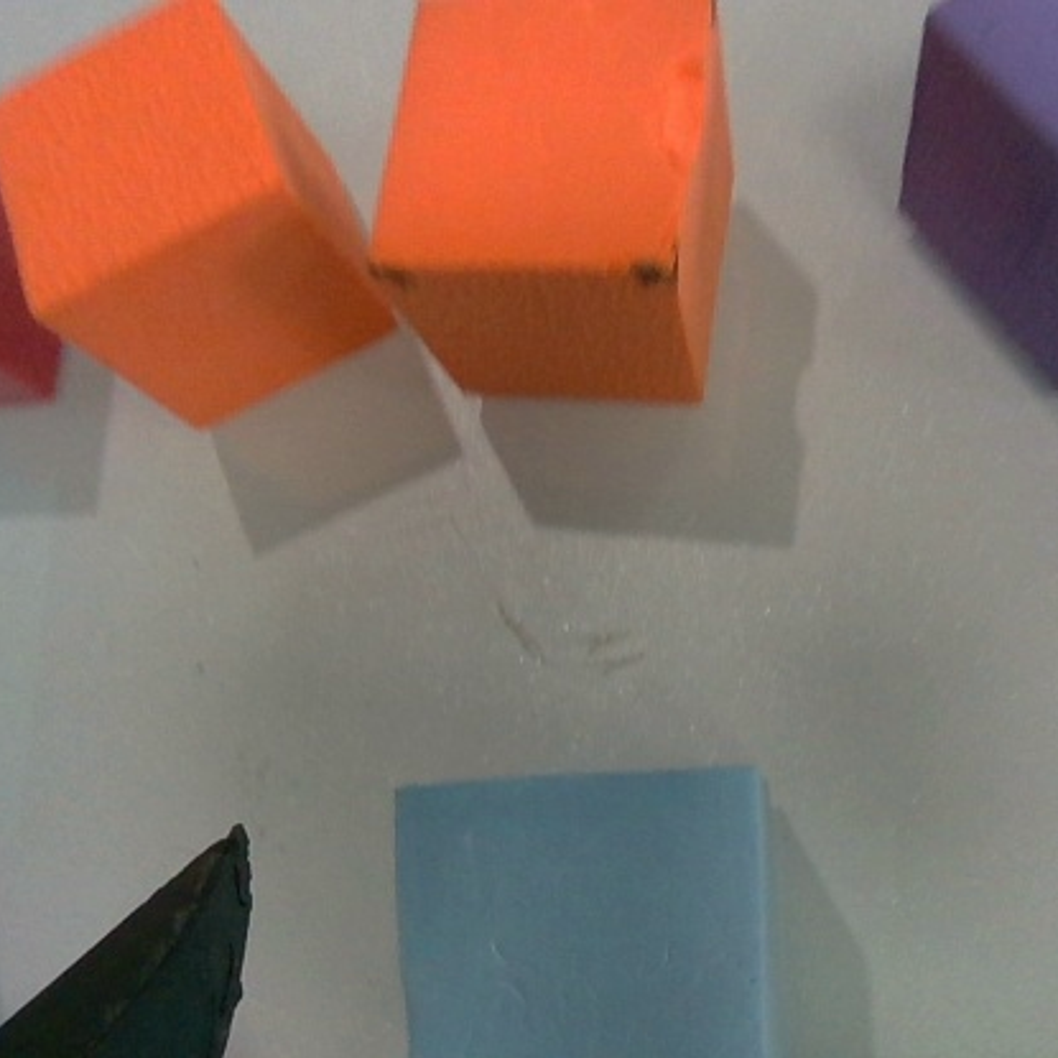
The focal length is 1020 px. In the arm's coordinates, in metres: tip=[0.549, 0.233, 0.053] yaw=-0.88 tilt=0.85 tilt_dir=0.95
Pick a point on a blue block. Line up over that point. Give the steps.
Blue block: at (590, 982)
Where the gripper would land: (699, 877)
Gap right in the picture ~ -0.017 m
Gap up in the picture ~ -0.016 m
Picture right, in the arm's axes = (cos(yaw), sin(yaw)) = (cos(-0.88), sin(-0.88)) = (0.637, -0.771)
Picture up, in the arm's axes = (-sin(yaw), cos(yaw)) = (0.771, 0.637)
Move = gap right * picture right + gap up * picture up = -0.017 * (0.637, -0.771) + (-0.016) * (0.771, 0.637) = (-0.023, 0.003) m
Goal = tip + move = (0.549, 0.233) + (-0.023, 0.003) = (0.526, 0.236) m
Length of the move = sqrt((-0.023)**2 + 0.003**2) = 0.023 m
Lined up already (within 0.02 m)? 0.023 >= 0.02, so no
